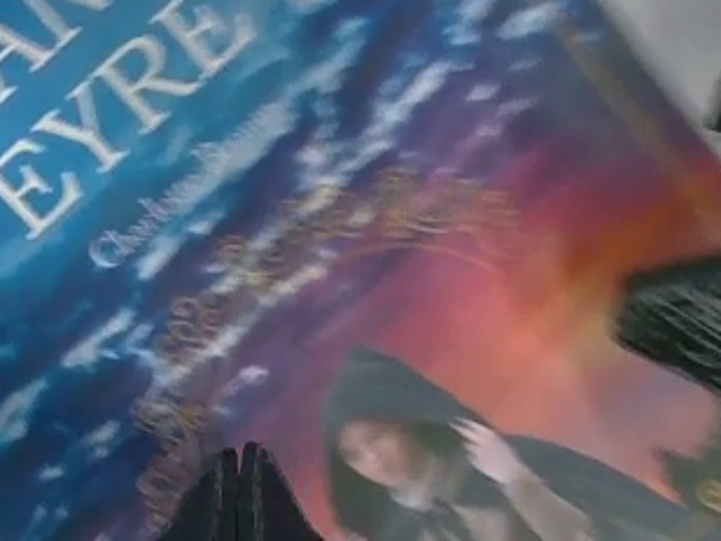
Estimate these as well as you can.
Need the farther of the surface at [598, 222] and the surface at [698, 94] from the camera.
Answer: the surface at [698, 94]
Looking at this photo, what's the depth of the surface at [276, 427] in centimeters? Round it. Don't use digits.
Answer: sixteen centimetres
In the actual world, the surface at [598, 222] is how far from the surface at [99, 397] in centimeters? Round it. Don't use digits.
Answer: nine centimetres
How far is the surface at [698, 94] to the surface at [1, 334] in centimeters? Round it. Don't use digits.
Answer: seventeen centimetres
Estimate how far from the lens the surface at [505, 99] is. Give it in centimeters. Round it. Don't use digits.
Answer: seventeen centimetres
Estimate the true distance between the surface at [276, 427] and the surface at [355, 232]. Give it in centimeters. Round it. Don't use digits.
Answer: four centimetres
Guess how far the surface at [99, 397] is from the lens. Give it in centimeters. Round it. Don't use digits.
Answer: fifteen centimetres
